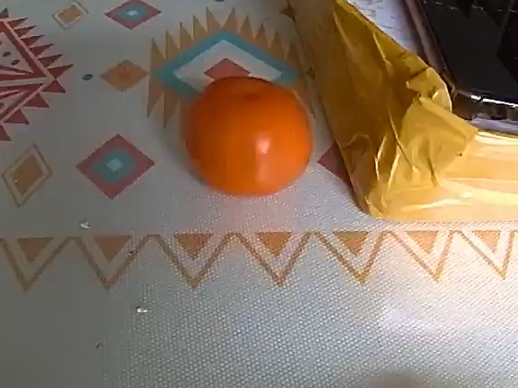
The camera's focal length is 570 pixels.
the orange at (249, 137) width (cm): 3.3
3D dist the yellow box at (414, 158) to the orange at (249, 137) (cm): 4.0
